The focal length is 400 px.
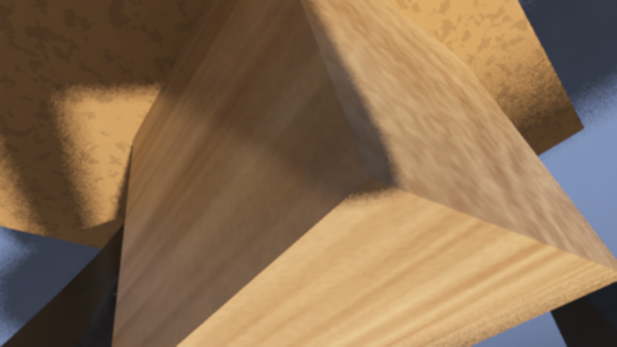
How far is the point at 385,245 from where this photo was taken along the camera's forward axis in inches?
1.22

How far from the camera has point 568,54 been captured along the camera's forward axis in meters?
0.160

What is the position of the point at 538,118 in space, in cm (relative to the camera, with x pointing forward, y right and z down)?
(10.2, 5.9, -1.4)

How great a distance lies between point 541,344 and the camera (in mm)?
638

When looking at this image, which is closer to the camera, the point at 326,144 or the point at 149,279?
the point at 326,144

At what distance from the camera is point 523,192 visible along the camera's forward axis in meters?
0.045

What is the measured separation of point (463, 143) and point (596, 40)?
0.522ft

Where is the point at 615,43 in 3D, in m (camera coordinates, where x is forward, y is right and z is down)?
(0.161, 0.124, -0.053)

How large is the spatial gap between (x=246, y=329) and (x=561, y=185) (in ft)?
0.855

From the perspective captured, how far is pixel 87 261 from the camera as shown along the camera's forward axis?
20.3 cm

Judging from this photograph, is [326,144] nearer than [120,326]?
Yes

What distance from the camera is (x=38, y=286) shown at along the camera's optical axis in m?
0.212

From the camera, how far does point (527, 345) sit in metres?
0.621

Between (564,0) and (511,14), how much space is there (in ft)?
0.285

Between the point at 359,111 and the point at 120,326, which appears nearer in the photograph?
the point at 359,111

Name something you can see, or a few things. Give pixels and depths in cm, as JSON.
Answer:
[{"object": "cube", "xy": [337, 193], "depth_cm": 2.6}]

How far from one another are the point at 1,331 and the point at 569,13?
33.5 cm

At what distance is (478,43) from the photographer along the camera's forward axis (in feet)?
0.262
